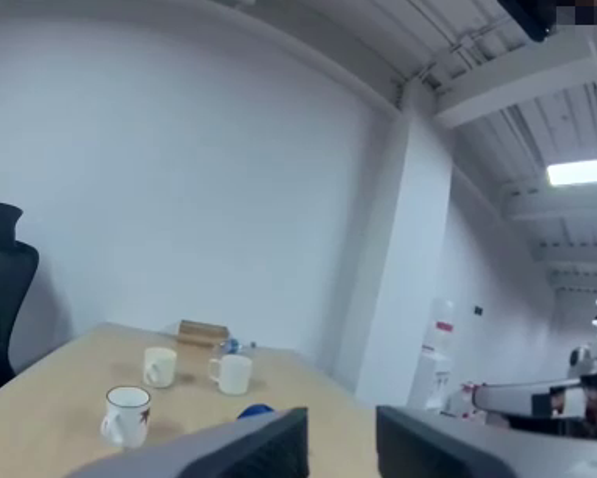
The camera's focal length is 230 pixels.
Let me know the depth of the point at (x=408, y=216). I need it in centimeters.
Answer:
136
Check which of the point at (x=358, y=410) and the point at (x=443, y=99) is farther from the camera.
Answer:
point at (x=443, y=99)
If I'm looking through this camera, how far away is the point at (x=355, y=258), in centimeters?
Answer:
145
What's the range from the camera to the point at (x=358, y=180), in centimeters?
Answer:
151
